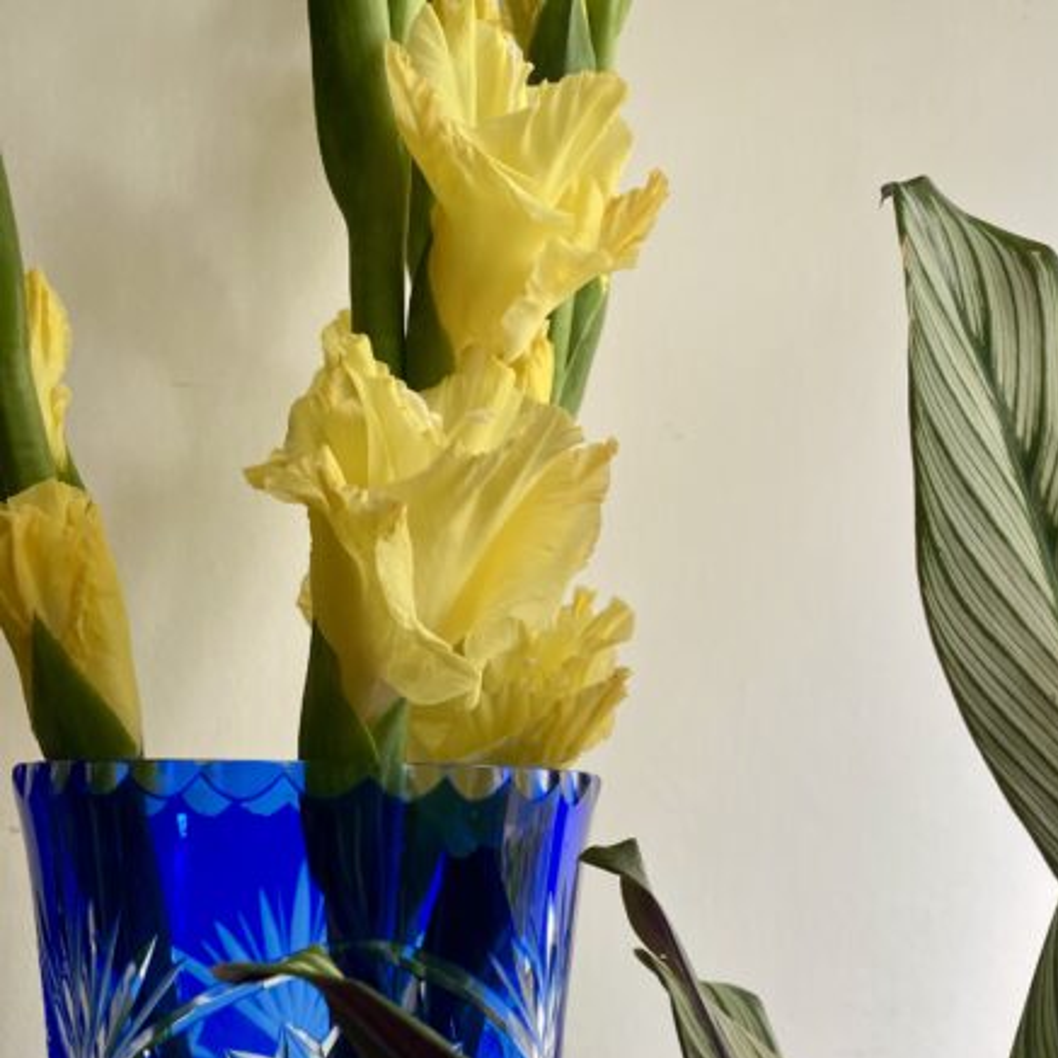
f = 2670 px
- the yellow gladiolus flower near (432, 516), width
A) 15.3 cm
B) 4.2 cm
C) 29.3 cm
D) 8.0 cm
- D) 8.0 cm
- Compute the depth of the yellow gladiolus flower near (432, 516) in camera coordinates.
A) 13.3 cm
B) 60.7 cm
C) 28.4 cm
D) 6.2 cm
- B) 60.7 cm
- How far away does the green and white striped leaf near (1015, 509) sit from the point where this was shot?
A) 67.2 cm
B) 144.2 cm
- A) 67.2 cm
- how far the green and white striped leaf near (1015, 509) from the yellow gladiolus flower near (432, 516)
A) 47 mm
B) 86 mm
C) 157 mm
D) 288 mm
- C) 157 mm
